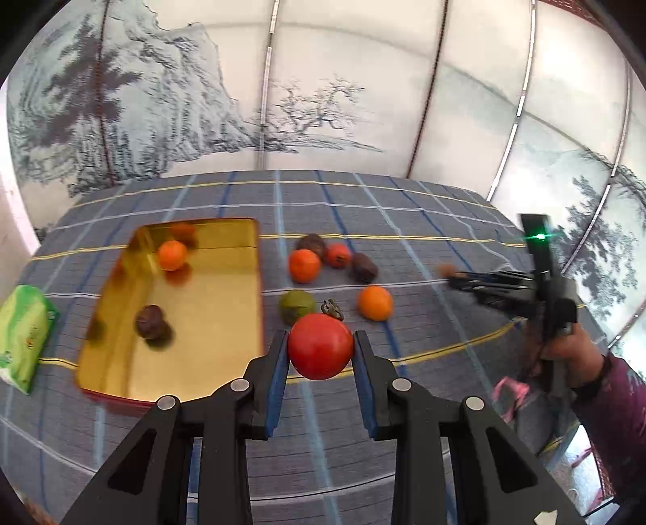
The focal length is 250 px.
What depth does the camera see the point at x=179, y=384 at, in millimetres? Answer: 186 mm
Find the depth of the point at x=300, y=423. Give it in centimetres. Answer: 18.1 cm
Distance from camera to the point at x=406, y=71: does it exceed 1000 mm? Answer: No
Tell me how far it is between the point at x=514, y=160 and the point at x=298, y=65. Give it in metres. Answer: 0.933 m
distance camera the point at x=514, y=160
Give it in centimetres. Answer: 74.3 cm
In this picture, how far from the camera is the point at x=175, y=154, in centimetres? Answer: 56.5 cm
